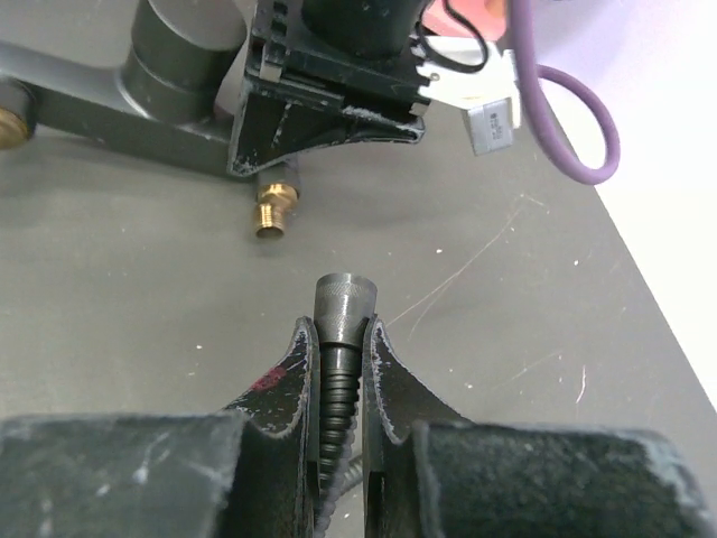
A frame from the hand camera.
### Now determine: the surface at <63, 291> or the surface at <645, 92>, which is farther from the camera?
the surface at <645, 92>

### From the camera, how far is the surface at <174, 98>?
23.7 centimeters

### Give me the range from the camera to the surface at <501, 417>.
33.5 centimeters

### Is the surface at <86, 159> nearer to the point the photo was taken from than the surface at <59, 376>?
nope

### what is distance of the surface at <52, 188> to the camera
24.8 centimeters

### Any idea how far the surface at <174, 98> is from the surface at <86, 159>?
7.5 centimeters

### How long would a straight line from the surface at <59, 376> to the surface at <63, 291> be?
4.4 centimeters

